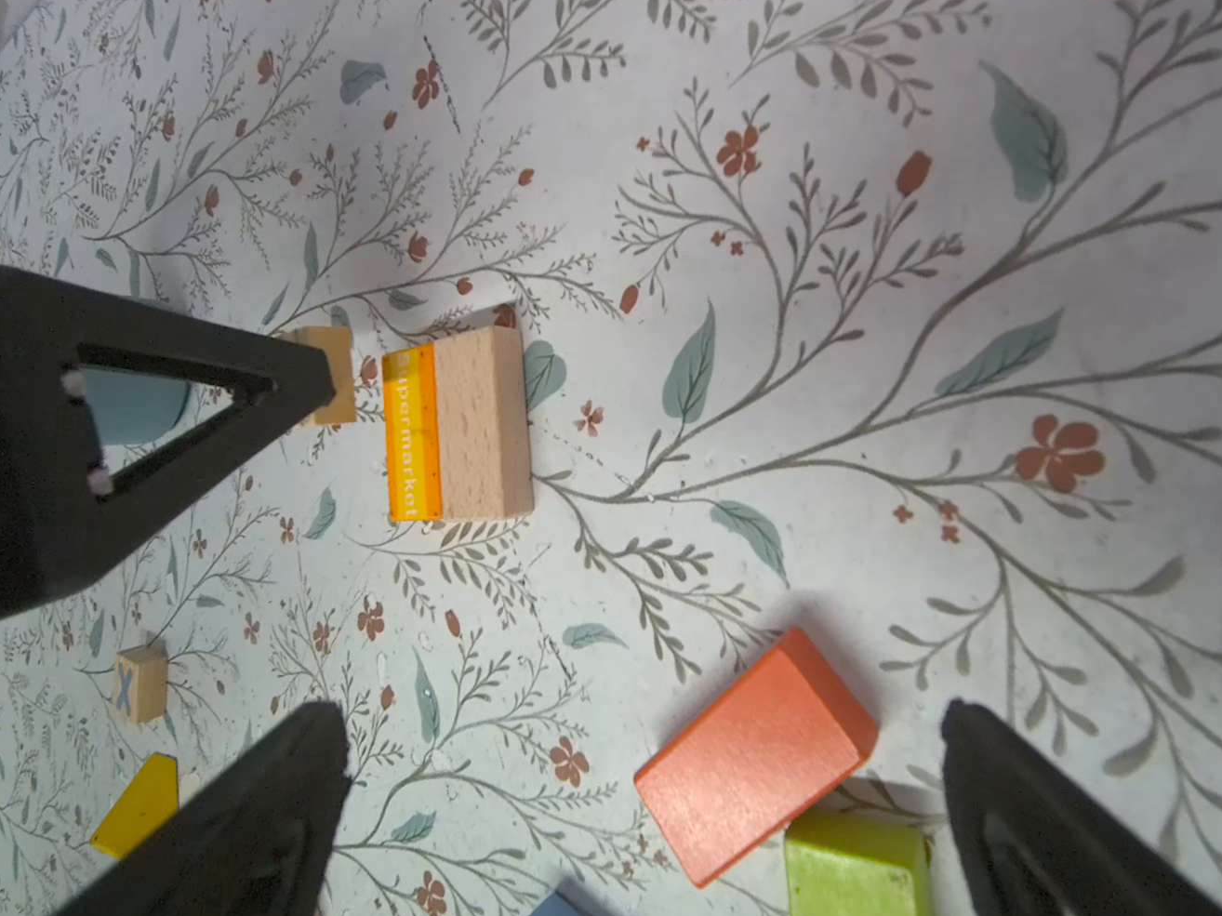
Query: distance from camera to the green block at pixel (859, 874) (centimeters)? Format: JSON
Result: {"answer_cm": 14.1}
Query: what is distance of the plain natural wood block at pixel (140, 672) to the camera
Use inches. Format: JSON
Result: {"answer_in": 13.2}
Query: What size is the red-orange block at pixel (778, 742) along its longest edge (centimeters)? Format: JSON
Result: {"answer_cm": 6.3}
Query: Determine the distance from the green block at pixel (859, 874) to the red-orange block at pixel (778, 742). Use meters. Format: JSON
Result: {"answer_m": 0.030}
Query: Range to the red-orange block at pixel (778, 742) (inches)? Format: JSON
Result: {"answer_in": 6.0}
